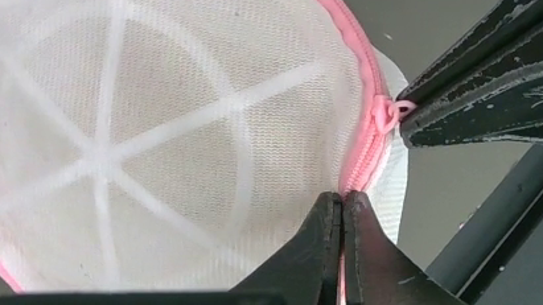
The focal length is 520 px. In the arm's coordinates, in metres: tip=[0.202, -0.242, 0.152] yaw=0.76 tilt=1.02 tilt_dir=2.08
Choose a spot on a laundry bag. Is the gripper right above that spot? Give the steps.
Laundry bag: at (161, 85)
Going straight down, the gripper lands at: (251, 199)
Offset right in the picture: about -0.050 m
Offset up in the picture: about 0.034 m
Picture right, in the arm's axes = (cos(yaw), sin(yaw)) = (cos(0.76), sin(0.76)) = (0.725, 0.689)
Picture up, in the arm's axes = (-sin(yaw), cos(yaw)) = (-0.689, 0.725)
Move = offset right * picture right + offset up * picture up = -0.050 * (0.725, 0.689) + 0.034 * (-0.689, 0.725) = (-0.060, -0.010) m
New position = tip + move = (0.202, -0.242) + (-0.060, -0.010) = (0.142, -0.252) m
Distance to move = sqrt((-0.060)^2 + (-0.010)^2) = 0.061 m
Lined up (within 0.02 m)? 0.061 >= 0.02, so no
